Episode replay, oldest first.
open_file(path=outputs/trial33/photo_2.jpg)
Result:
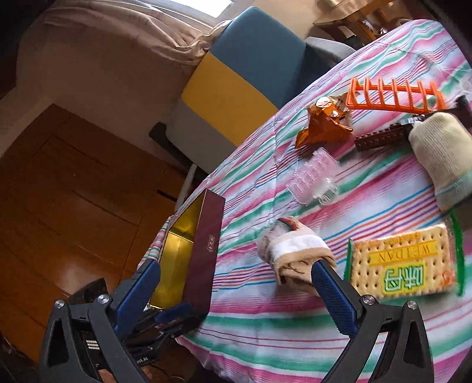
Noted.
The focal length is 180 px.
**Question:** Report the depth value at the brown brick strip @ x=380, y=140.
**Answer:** 13.5 cm

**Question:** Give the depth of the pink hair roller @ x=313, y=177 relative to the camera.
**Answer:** 19.0 cm

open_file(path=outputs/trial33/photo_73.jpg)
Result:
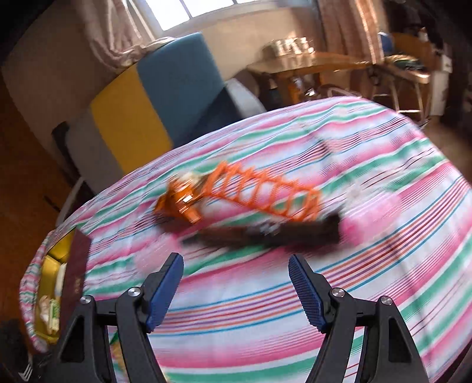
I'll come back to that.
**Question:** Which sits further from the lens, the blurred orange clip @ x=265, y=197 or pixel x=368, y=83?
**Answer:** pixel x=368, y=83

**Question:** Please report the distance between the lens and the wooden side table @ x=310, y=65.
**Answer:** 52.3 cm

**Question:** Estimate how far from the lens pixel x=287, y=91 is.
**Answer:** 61.4 cm

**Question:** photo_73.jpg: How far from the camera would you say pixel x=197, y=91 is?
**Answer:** 73.6 cm

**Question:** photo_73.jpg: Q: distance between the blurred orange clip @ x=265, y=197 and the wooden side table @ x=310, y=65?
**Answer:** 69.1 cm

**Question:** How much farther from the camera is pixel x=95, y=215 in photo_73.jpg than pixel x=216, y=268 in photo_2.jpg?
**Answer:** 6.4 cm

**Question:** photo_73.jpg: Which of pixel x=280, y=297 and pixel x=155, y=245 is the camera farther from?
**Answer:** pixel x=155, y=245

